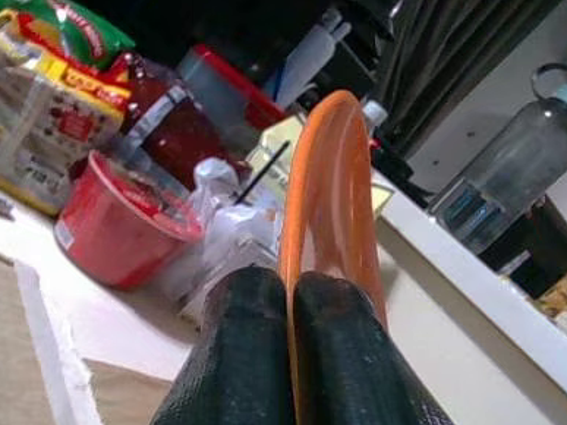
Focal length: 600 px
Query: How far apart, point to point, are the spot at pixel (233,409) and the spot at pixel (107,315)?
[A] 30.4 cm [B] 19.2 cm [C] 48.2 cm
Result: C
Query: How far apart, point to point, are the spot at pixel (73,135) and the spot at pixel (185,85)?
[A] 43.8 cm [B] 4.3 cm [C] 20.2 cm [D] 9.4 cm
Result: C
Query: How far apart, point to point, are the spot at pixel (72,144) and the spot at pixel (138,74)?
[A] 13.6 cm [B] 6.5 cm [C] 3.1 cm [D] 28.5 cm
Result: A
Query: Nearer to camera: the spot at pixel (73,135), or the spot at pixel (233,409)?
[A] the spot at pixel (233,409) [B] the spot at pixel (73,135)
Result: A
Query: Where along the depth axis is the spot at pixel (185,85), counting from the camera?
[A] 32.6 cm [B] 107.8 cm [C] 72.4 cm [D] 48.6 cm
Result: C
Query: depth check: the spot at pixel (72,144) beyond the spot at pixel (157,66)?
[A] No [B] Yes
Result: A
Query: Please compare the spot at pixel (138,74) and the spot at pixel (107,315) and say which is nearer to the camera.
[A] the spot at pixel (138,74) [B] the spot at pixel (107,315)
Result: B
